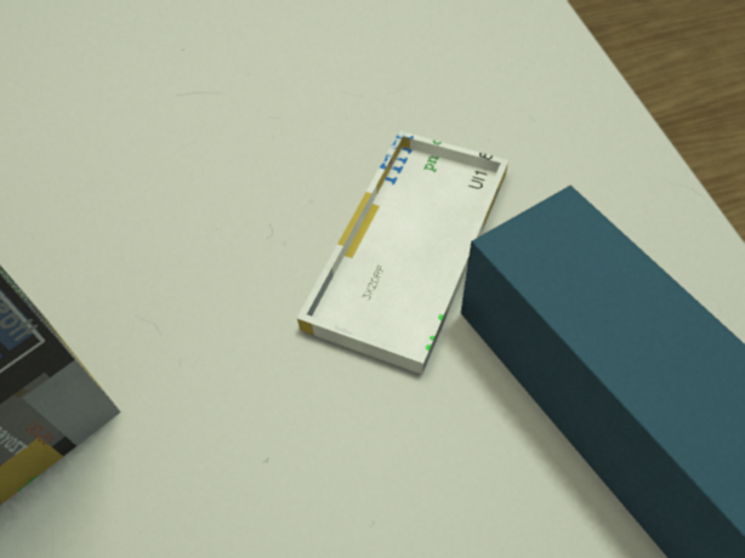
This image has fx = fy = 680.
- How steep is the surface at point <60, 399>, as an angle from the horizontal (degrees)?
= 90
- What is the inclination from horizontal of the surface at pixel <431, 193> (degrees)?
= 0
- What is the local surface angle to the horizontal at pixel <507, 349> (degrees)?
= 90
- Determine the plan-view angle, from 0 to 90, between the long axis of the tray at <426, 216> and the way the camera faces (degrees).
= 26
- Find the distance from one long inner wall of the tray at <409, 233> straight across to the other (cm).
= 5.4
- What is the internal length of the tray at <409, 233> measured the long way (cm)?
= 11.8
